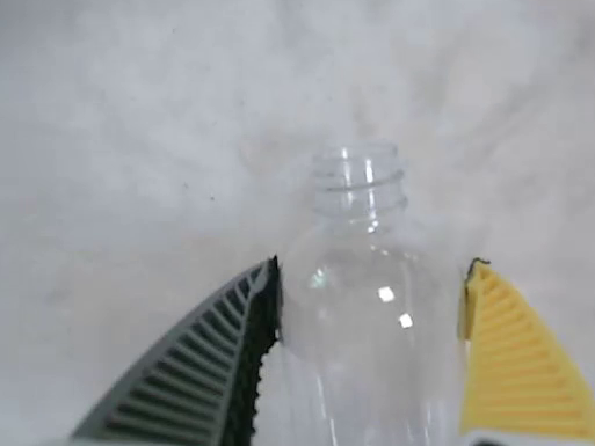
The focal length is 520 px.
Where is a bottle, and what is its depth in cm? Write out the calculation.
Location: (374, 352)
Endpoints: (282, 308), (457, 308)
Size in the image = 457 - 282 = 175 px
Physical size ≈ 4.4 cm
Depth = focal length * physical size / size in the image = 520 * 4.4 / 175 = 13.1 cm
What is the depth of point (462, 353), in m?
0.129
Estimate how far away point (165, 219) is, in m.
0.140
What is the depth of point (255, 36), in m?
0.128
